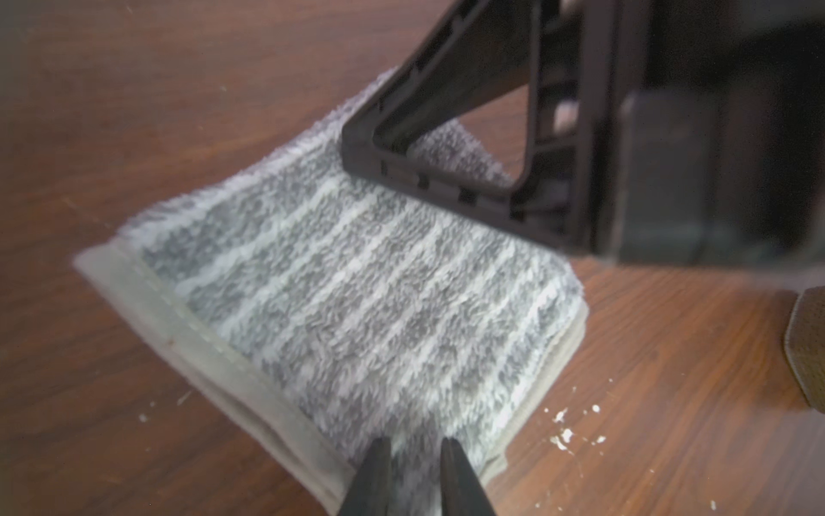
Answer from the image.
sideways + vertical offset from gripper axis to the square dishcloth at (348,290)
A. 0.023 m right; 0.033 m up B. 0.023 m left; 0.033 m down C. 0.023 m left; 0.033 m up D. 0.023 m right; 0.033 m down
C

Robot, how far forward along the gripper's pointing direction is the square dishcloth at (348,290) from your fingertips?
A. 0.029 m B. 0.017 m
A

